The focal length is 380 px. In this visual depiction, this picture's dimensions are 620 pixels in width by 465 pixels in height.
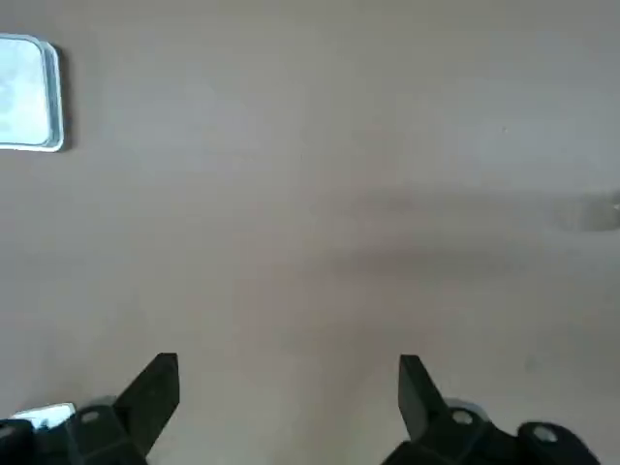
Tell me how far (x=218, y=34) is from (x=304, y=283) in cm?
39.2

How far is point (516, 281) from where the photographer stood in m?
0.609

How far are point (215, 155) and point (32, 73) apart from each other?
0.856 feet

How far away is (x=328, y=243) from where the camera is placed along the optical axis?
1.953 ft

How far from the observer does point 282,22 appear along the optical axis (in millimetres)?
532

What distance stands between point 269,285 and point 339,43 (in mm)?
379

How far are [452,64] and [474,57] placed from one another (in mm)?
32

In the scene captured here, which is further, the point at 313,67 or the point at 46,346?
the point at 46,346

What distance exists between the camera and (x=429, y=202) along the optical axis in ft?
1.915

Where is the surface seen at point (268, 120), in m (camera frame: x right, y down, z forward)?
(-0.064, -0.174, 0.558)

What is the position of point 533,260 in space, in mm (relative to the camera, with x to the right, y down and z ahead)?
(358, 36, 602)

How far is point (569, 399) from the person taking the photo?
0.651 meters

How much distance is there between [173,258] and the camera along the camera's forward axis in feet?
1.963

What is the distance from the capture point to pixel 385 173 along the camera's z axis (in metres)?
0.574

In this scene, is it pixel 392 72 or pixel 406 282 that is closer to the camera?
pixel 392 72

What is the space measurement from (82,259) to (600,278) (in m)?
0.839

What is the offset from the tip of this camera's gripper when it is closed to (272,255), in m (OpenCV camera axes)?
(-0.054, -0.023, 0.442)

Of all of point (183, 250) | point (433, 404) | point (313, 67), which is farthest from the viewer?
point (183, 250)

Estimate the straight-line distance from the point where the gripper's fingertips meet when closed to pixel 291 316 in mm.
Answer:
470

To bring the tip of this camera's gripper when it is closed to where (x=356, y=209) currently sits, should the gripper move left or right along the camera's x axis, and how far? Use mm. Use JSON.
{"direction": "right", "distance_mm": 79}

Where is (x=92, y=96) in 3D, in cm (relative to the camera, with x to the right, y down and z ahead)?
(-32.3, -20.9, 54.9)

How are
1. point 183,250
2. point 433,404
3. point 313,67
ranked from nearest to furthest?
point 433,404, point 313,67, point 183,250

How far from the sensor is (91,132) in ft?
1.835

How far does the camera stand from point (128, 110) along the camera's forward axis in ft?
1.815

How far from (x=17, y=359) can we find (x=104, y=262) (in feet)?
0.780

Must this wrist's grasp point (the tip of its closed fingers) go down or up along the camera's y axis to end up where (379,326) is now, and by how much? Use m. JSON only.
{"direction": "down", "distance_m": 0.097}

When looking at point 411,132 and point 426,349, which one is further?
point 426,349
